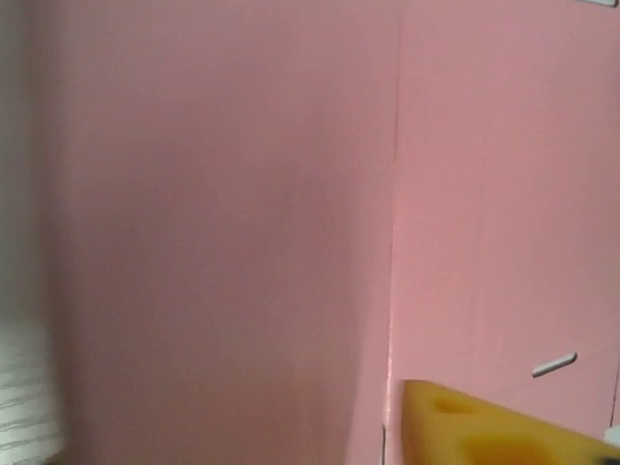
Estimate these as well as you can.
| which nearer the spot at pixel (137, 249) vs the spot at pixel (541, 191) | spot at pixel (137, 249) |
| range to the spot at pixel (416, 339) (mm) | 172 |
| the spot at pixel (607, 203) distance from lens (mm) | 216 |
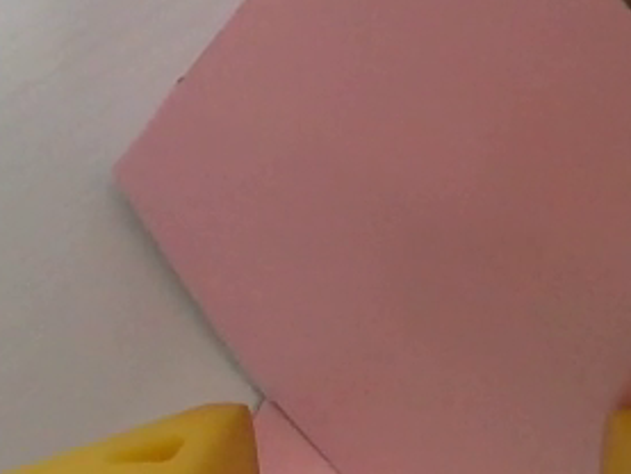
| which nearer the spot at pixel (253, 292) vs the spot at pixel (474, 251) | spot at pixel (474, 251) |
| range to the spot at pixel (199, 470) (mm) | 79 |
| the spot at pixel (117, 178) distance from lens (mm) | 144 |
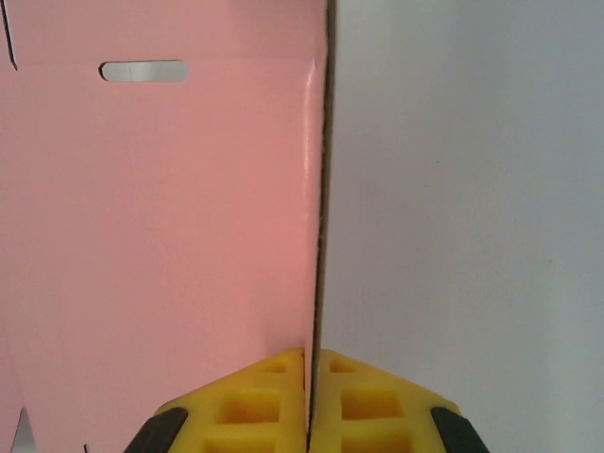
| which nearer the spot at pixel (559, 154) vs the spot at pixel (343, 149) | spot at pixel (343, 149) |
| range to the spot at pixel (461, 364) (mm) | 264 |
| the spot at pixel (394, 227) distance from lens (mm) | 258 |
